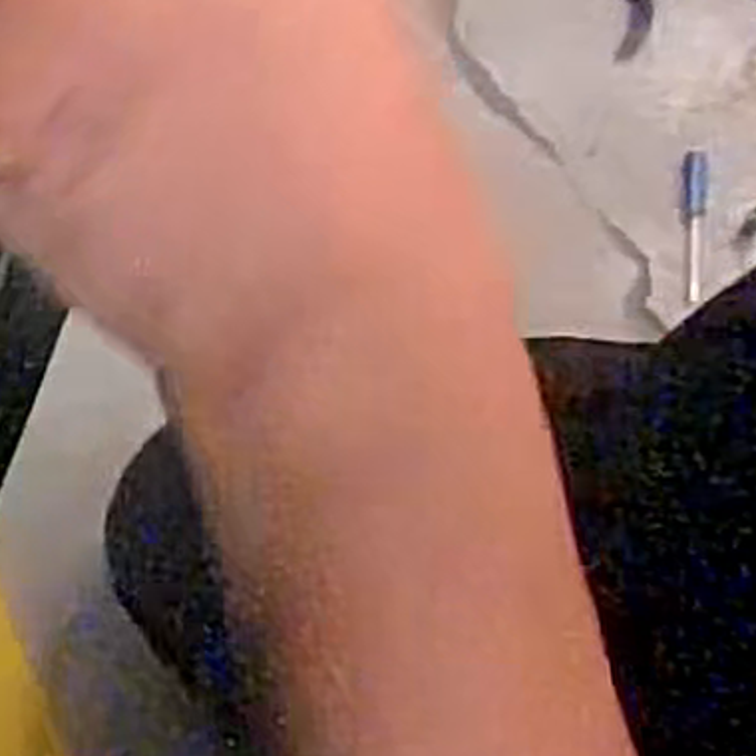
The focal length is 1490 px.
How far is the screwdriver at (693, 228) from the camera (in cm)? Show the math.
Edges: (695, 149), (695, 306)
True size across the view ≈ 11.9 cm
Size in pixels = 306 - 149 = 157 px
Distance = focal length * true size / size in pixels = 1490 * 11.9 / 157 = 112.9 cm
